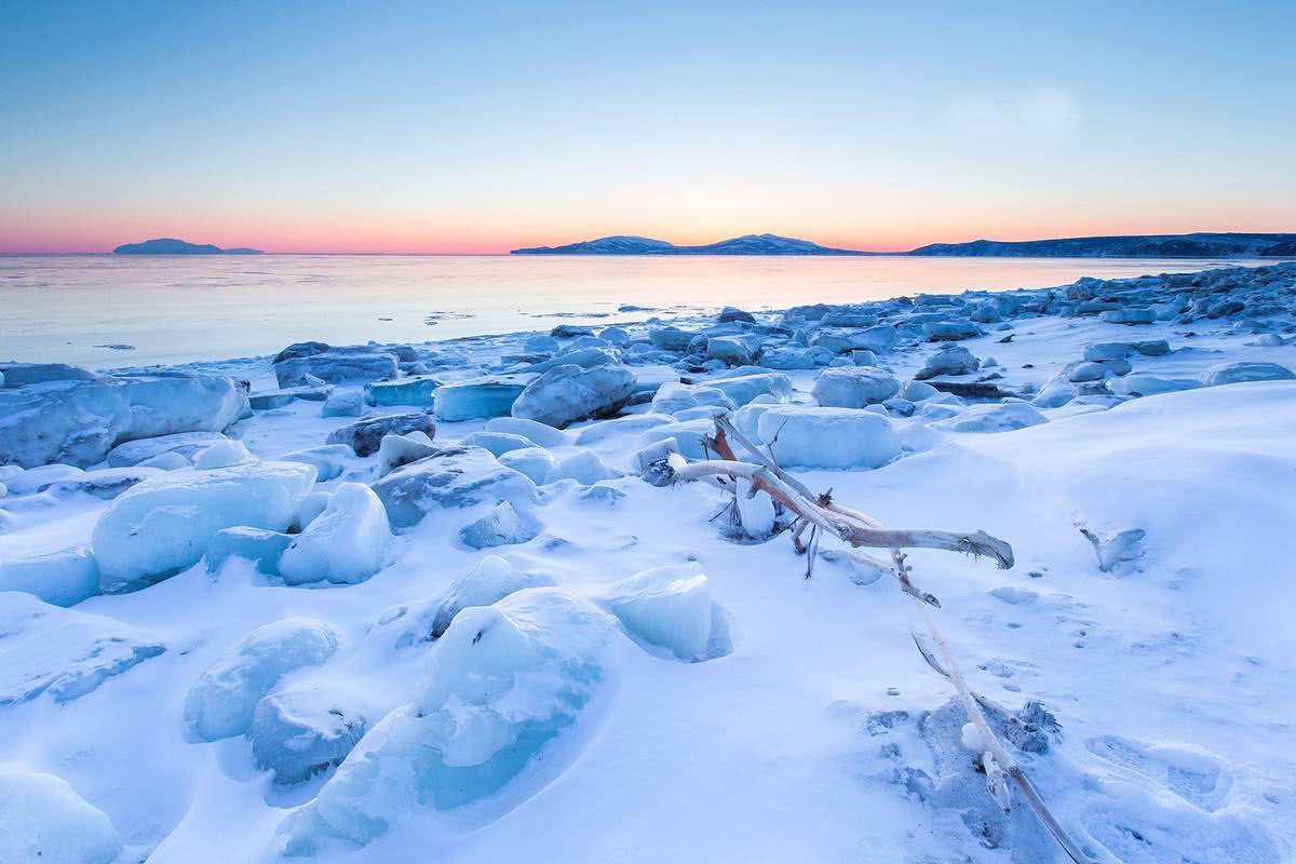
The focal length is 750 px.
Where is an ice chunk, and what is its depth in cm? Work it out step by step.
Location: (469, 723)
Edge pixels: (285, 852), (604, 615)
Span in the image = √((604 − 285)² + (852 − 615)²) = 397 px
Physical span ≈ 110.0 cm
Distance = focal length × physical span / span in the image = 750 × 110.0 / 397 = 207.8 cm
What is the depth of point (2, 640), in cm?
272.8
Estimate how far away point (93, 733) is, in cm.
239.7
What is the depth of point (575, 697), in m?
2.15
